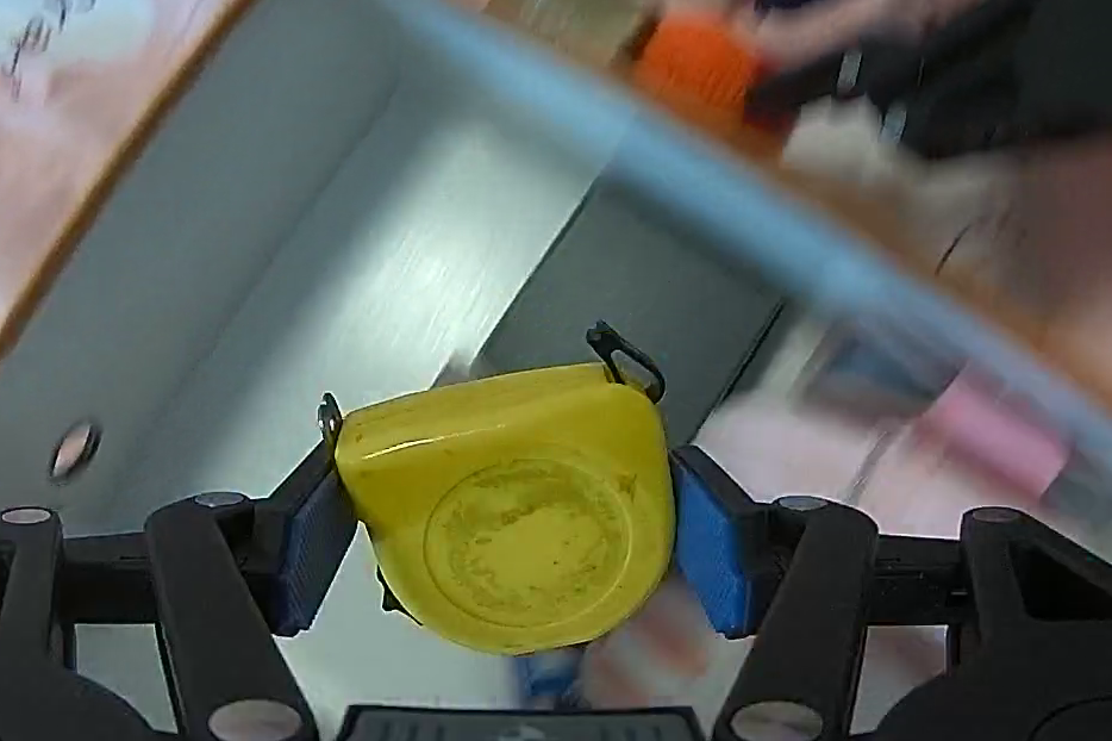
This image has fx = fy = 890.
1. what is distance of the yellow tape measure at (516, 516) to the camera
12.5 centimeters
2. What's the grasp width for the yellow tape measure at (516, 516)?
4.5 centimeters
